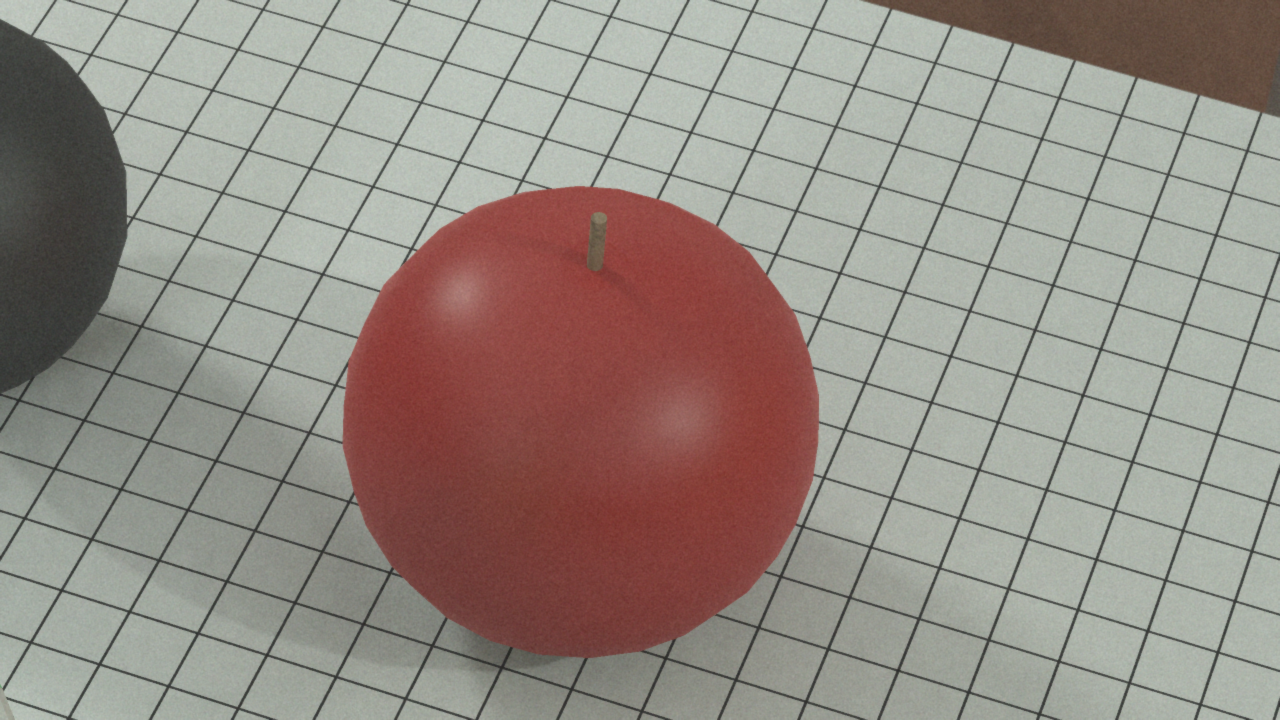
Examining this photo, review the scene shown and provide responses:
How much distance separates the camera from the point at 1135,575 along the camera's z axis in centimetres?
74.2

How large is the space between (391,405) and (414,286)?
0.065 feet

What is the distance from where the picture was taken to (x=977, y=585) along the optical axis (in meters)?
0.738

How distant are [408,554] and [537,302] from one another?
0.046 m

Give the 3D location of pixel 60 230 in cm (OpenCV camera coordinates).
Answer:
(-9.3, -2.1, 71.3)

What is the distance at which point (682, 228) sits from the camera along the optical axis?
69.7 centimetres

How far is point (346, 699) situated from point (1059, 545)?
4.88 inches

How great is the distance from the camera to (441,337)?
682mm

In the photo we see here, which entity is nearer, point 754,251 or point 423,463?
point 423,463

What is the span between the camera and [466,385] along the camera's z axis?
2.221 ft

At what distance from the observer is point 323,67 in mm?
814

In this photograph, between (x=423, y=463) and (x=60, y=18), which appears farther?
(x=60, y=18)

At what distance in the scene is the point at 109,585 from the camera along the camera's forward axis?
28.53 inches

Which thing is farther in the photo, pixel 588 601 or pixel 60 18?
pixel 60 18

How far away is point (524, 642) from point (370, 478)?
1.40 inches

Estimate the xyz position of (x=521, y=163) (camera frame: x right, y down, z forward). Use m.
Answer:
(-0.021, -0.035, 0.800)

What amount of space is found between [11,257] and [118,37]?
0.116 metres

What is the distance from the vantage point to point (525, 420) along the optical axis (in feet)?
2.208

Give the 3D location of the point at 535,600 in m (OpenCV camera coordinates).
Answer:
(-0.016, 0.037, 0.684)

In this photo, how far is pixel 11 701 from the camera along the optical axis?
706 mm

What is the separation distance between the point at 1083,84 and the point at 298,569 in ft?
0.619
